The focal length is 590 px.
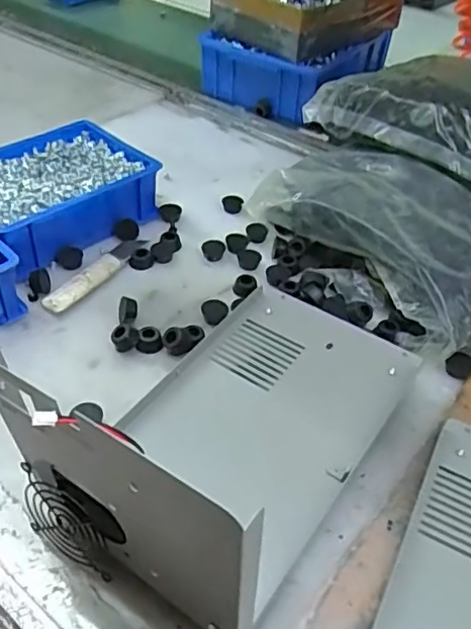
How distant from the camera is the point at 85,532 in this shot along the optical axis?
0.35 meters

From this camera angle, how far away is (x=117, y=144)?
0.66 m

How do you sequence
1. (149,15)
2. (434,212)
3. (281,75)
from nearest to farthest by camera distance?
(434,212)
(281,75)
(149,15)

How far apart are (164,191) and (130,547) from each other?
470 millimetres

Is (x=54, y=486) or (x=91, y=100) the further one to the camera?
(x=91, y=100)

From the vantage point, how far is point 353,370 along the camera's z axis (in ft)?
1.55

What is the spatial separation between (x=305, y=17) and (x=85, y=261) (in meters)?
0.43

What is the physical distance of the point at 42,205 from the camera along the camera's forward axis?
0.57 m

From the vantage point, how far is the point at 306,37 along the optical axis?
2.531ft

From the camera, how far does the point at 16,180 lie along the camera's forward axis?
61.9 centimetres

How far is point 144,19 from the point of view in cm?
117.0

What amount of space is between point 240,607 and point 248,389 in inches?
6.72

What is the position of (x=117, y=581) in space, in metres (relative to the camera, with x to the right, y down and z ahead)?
(-0.073, 0.166, 0.362)

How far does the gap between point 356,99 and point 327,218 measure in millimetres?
152

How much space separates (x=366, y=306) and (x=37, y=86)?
2.098 feet

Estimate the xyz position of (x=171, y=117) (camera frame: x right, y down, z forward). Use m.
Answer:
(-0.094, -0.287, 0.855)

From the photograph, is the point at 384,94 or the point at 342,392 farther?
the point at 384,94

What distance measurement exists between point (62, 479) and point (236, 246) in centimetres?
34.0

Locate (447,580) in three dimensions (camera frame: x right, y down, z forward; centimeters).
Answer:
(13.2, 16.6, 36.6)

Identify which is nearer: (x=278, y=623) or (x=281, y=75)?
(x=278, y=623)

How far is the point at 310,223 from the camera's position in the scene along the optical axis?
1.874ft

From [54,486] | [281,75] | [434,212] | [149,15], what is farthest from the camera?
[149,15]

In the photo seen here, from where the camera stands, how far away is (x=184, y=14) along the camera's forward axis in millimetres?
1189
